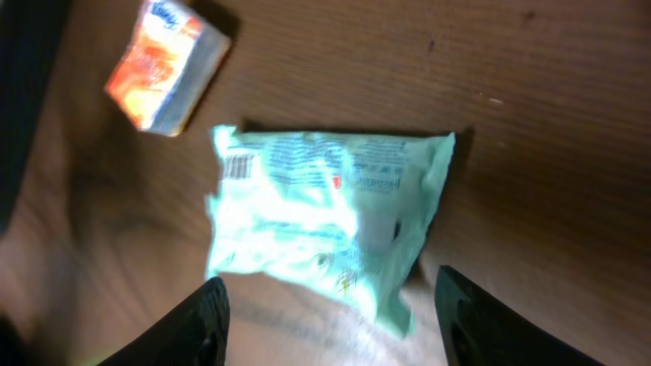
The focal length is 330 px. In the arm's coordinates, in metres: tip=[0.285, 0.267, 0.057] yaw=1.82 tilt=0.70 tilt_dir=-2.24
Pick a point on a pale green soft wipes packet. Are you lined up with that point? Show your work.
Pale green soft wipes packet: at (321, 208)
Spot straight below the gripper: (365, 281)
Gap right in the image ≈ -0.020 m
Gap up in the image ≈ 0.028 m
Image right, in the arm's axes = (cos(yaw), sin(yaw)) = (cos(1.82), sin(1.82)) = (-0.247, 0.969)
Image up, in the arm's axes = (-sin(yaw), cos(yaw)) = (-0.969, -0.247)
Move = gap right × image right + gap up × image up = -0.020 × (-0.247, 0.969) + 0.028 × (-0.969, -0.247) = (-0.022, -0.026) m
Goal = tip + move = (0.285, 0.267) + (-0.022, -0.026) = (0.263, 0.241) m
Length of the move = √((-0.022)² + (-0.026)²) = 0.034 m
Lined up (within 0.02 m)? 0.034 ≥ 0.02, so no
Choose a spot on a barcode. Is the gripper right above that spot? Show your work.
Barcode: at (238, 168)
Spot straight below the gripper: (365, 281)
Gap right in the image ≈ -0.065 m
Gap up in the image ≈ 0.049 m
Image right, in the arm's axes = (cos(yaw), sin(yaw)) = (cos(1.82), sin(1.82)) = (-0.247, 0.969)
Image up, in the arm's axes = (-sin(yaw), cos(yaw)) = (-0.969, -0.247)
Move = gap right × image right + gap up × image up = -0.065 × (-0.247, 0.969) + 0.049 × (-0.969, -0.247) = (-0.031, -0.075) m
Goal = tip + move = (0.285, 0.267) + (-0.031, -0.075) = (0.254, 0.192) m
Length of the move = √((-0.031)² + (-0.075)²) = 0.081 m
Lined up (within 0.02 m)? 0.081 ≥ 0.02, so no
